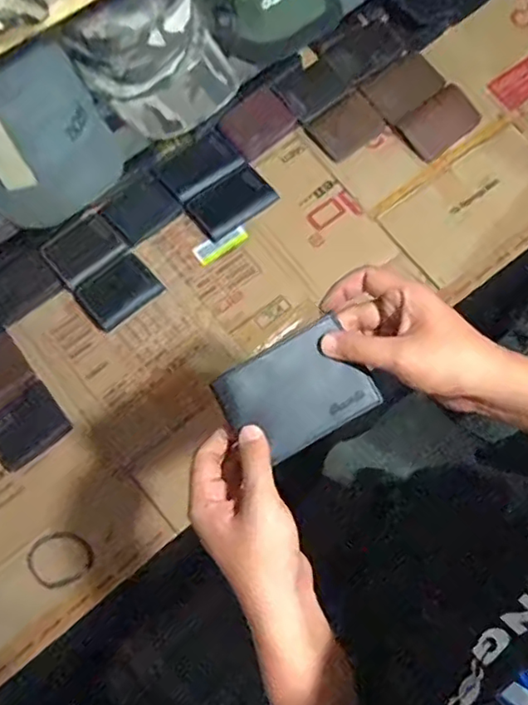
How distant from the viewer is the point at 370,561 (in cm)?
40.8

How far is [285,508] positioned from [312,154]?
76.7cm

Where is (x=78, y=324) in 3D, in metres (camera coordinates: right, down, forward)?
(-0.291, -0.043, 0.949)

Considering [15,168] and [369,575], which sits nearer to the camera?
[369,575]

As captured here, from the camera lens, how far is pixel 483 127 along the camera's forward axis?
101.9 cm

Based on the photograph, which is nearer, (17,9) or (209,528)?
(209,528)

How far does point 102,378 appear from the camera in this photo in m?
0.924

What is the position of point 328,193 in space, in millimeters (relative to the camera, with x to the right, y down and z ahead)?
(112, -267, 1004)

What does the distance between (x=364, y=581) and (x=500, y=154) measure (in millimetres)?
859

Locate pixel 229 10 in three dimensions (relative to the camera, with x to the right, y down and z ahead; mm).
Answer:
(-43, -451, 806)

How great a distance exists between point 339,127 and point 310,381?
2.352ft

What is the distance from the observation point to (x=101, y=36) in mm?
725

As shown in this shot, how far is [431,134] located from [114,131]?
54.3 cm

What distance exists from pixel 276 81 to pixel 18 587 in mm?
912

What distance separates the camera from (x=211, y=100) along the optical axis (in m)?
0.767

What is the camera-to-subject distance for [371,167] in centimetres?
101.0

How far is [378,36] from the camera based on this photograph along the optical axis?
1.095 m

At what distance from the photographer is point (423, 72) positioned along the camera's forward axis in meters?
1.055

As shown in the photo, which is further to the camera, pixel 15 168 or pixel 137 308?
pixel 137 308

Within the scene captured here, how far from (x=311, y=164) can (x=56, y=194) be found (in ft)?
1.470

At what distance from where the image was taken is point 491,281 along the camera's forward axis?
96.9cm

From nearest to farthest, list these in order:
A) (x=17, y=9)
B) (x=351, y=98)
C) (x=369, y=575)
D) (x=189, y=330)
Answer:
(x=369, y=575)
(x=17, y=9)
(x=189, y=330)
(x=351, y=98)

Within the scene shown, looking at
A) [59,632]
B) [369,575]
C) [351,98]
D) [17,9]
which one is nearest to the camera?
[369,575]
